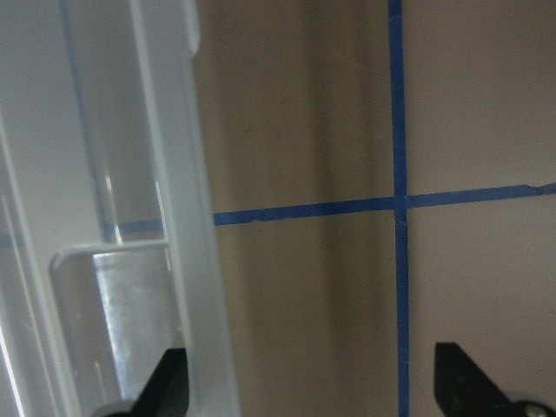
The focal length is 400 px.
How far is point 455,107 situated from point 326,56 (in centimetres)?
10.5

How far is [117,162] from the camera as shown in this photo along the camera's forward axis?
0.302 m

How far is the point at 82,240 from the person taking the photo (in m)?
0.313

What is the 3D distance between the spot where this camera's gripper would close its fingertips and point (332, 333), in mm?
188

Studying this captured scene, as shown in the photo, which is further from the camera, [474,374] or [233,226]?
[233,226]

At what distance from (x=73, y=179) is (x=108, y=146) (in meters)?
0.037

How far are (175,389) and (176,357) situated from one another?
12 millimetres

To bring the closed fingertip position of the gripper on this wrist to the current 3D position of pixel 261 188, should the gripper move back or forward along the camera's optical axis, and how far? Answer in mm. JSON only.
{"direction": "forward", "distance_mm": 152}

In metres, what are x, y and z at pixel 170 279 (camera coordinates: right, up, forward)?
(-0.087, -0.057, 0.323)

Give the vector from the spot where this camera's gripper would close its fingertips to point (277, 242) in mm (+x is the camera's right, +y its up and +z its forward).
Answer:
(-14, 30, 161)

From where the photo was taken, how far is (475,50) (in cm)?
29.7

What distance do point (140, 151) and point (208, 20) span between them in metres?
0.107

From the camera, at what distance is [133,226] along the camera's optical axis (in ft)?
1.026

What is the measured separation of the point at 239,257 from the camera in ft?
1.057

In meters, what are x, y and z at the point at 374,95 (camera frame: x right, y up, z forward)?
(0.071, 0.084, 0.301)

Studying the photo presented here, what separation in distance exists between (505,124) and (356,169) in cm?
11.9

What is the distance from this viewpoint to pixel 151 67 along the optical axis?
0.290 meters

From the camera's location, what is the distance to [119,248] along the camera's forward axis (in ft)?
1.036

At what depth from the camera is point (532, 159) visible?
0.315m

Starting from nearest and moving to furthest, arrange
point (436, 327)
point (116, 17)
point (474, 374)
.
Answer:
point (474, 374) → point (116, 17) → point (436, 327)

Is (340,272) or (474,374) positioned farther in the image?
(340,272)

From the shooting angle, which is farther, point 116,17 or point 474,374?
point 116,17

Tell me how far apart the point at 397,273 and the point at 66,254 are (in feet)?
0.865

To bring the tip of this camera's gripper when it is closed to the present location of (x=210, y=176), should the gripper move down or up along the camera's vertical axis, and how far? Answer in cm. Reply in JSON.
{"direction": "up", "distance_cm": 8.2}

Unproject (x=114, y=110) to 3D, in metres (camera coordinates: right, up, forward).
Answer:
(-0.121, 0.071, 0.295)

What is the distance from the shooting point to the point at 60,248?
31.4 centimetres

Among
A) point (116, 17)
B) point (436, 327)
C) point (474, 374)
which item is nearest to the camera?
point (474, 374)
